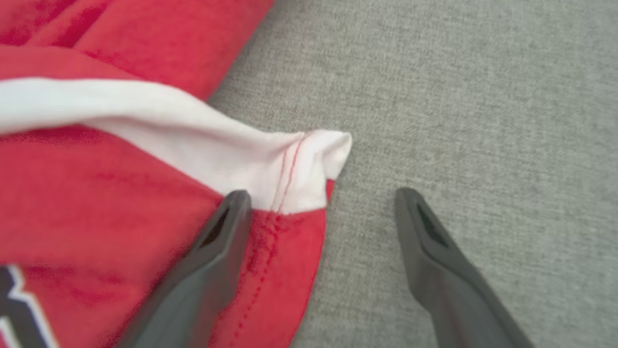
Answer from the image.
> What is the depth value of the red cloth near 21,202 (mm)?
67mm
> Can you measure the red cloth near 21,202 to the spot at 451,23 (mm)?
142mm
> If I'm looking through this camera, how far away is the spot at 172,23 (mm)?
95mm
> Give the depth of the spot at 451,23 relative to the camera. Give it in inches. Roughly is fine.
5in
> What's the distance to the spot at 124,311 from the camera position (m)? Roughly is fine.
0.07m
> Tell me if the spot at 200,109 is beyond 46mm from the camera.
yes
